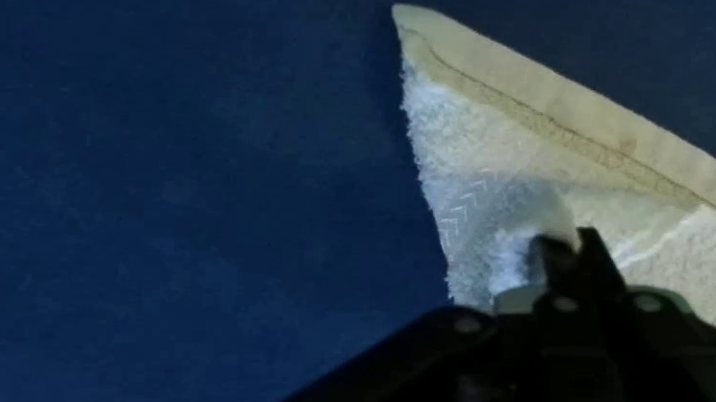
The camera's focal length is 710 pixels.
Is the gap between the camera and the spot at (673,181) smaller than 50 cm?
yes
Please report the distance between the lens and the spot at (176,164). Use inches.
About 9.7 in.
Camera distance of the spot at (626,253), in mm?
Close to 219 mm.
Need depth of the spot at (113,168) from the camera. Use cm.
Maybe 24.7 cm.
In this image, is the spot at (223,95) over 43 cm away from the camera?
no
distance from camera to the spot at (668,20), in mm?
Approximately 228 mm.
